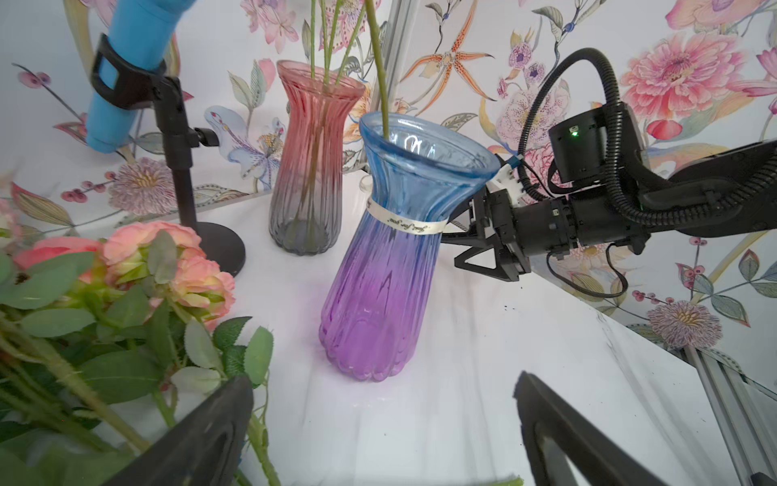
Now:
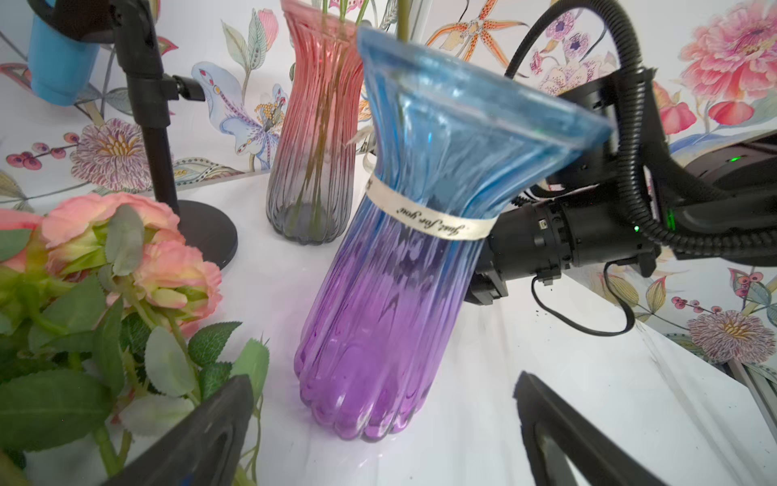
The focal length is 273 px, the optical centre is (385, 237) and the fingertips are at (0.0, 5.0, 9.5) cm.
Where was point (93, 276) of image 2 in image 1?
[137, 285]
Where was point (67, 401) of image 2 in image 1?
[132, 372]
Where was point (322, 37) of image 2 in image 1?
[309, 94]
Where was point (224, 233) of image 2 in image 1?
[235, 248]
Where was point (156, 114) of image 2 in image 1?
[182, 159]
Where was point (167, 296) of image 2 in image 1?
[195, 299]
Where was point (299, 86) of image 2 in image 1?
[293, 129]
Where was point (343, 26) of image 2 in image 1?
[326, 86]
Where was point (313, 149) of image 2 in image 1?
[306, 175]
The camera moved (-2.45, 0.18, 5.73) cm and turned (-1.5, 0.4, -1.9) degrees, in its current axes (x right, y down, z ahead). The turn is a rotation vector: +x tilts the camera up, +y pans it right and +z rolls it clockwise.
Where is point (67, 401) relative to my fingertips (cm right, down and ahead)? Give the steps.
Match in image 1: (132, 372)
Lens distortion: small
Corrected for the turn = (132, 372) rotated by (1.5, -0.4, 1.9) degrees = (127, 356)
Disparity in x = 127 - 67 = 60 px
Pixels from centre = 127 - 385 = -258 px
Depth = (focal length * move right - pixels from centre * move ahead) / disparity = (273 * (-2.45) - (-258) * 5.73) / 60 = (-668.85 - (-1478.34)) / 60 = 809.49 / 60 = 13.5 cm
Right of the camera: about -15.8 cm
Down from the camera: about 7.7 cm
From the fingertips = (right, down, depth) - fingertips = (-15.8, 7.7, 13.5) - (0.0, 5.0, 9.5) = (-15.8, 2.7, 4.0) cm
Between the fingers? no
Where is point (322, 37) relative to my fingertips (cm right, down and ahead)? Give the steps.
Match in image 1: (309, 94)
Lens distortion: small
Corrected for the turn = (309, 94) rotated by (1.5, -0.4, 1.9) degrees = (311, 82)
Disparity in y = 82 - 37 = 45 px
Pixels from centre = 82 - 237 = -155 px
Depth = (focal length * move down - pixels from centre * move ahead) / disparity = (273 * 0.18 - (-155) * 5.73) / 45 = (49.14 - (-888.15)) / 45 = 937.29 / 45 = 20.8 cm
Right of the camera: about -4.8 cm
Down from the camera: about -14.3 cm
From the fingertips = (right, down, depth) - fingertips = (-4.8, -14.3, 20.8) - (0.0, 5.0, 9.5) = (-4.8, -19.3, 11.3) cm
Between the fingers? no
